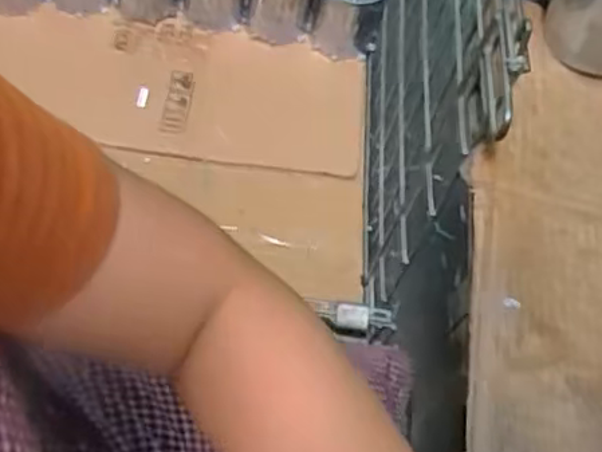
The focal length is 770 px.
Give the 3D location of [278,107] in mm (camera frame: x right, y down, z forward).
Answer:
(-32, -163, 1047)

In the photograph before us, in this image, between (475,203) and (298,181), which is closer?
(475,203)

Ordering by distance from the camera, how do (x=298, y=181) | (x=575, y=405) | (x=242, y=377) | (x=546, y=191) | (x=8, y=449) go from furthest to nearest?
(x=298, y=181) → (x=546, y=191) → (x=575, y=405) → (x=242, y=377) → (x=8, y=449)

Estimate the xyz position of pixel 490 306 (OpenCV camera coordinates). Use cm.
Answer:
(12.0, 5.0, 51.0)

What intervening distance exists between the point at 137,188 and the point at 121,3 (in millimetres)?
806

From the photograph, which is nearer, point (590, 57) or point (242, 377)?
point (242, 377)

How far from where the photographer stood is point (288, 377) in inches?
14.00

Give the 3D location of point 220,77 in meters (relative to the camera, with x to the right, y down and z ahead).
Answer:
(-0.112, -0.207, 1.051)

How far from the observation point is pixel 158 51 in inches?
41.15

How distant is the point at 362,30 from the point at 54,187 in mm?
825

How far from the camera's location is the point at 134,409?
0.551 meters

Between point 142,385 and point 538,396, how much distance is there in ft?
0.882

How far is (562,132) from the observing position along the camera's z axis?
1.909 feet

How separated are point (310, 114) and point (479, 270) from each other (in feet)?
1.855

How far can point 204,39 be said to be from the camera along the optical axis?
3.506 feet

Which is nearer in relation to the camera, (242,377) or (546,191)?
(242,377)

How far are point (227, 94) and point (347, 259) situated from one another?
281 millimetres

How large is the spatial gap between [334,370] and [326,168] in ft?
2.122

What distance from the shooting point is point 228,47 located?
1.069 metres

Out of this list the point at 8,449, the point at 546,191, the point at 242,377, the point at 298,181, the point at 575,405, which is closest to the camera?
the point at 8,449

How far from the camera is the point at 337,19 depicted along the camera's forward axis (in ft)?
3.400

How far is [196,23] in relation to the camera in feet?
3.569

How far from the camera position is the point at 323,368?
0.361 metres
